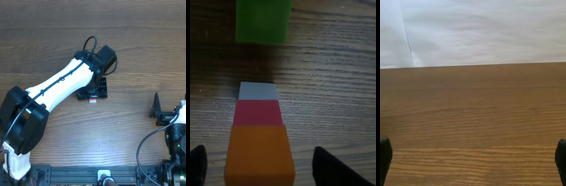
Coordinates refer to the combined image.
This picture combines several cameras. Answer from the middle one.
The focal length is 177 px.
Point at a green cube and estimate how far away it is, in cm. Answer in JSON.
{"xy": [263, 17], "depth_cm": 8.3}
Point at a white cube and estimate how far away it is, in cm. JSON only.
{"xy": [258, 91], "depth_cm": 12.0}
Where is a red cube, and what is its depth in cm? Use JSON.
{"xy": [258, 112], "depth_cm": 9.4}
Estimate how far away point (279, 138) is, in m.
0.08
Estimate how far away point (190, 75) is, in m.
0.13
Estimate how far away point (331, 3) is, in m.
0.11
